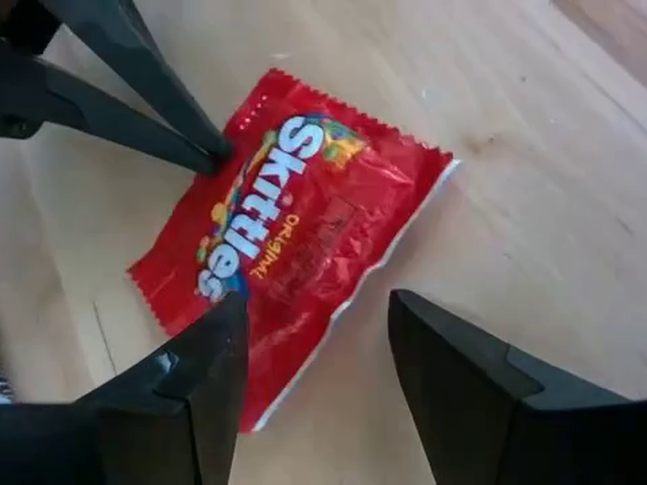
In this image, the depth of the surface at x=262, y=139 is roughly 5.2 inches.
In this image, the depth of the surface at x=33, y=293 is roughly 6.6 inches.
In this image, the depth of the surface at x=322, y=349 is roughly 4.7 inches.
In this image, the depth of the surface at x=489, y=450 is roughly 2.7 inches.
In this image, the depth of the surface at x=104, y=235 is roughly 6.2 inches.
In this image, the depth of the surface at x=104, y=119 is roughly 4.9 inches.
The direct distance between the surface at x=489, y=450 and the surface at x=340, y=233 works out to 2.4 inches.
